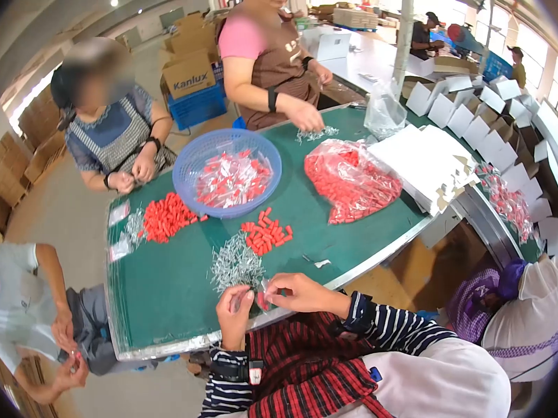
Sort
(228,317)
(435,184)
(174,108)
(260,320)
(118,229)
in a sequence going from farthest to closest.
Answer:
1. (174,108)
2. (118,229)
3. (435,184)
4. (260,320)
5. (228,317)

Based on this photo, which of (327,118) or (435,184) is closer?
(435,184)

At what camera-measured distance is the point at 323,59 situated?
115.0 centimetres

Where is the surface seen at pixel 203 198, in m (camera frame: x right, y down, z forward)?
(-0.194, -0.027, 0.530)

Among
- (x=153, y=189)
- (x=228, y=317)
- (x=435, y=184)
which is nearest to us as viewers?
(x=228, y=317)

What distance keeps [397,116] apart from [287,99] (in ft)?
1.457

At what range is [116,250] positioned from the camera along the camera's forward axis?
0.511 meters

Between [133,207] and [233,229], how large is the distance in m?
0.381

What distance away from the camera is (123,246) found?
1.697ft

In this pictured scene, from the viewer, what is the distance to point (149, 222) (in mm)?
553

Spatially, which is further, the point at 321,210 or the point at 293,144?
the point at 293,144

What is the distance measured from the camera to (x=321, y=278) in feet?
1.493

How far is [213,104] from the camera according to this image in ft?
6.259

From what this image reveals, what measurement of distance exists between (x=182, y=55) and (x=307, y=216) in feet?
7.083

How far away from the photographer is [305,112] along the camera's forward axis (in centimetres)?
62.0

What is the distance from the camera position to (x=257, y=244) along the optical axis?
510 mm

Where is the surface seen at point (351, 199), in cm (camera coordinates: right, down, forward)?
(18.0, -2.4, 51.3)

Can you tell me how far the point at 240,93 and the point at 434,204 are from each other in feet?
2.276

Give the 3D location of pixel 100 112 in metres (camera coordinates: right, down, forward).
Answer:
(-0.655, -0.350, 0.519)

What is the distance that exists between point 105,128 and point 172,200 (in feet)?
1.403

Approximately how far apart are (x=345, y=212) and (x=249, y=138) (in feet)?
1.124

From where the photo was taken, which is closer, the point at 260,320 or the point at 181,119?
the point at 260,320

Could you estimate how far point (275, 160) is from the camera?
0.542 metres
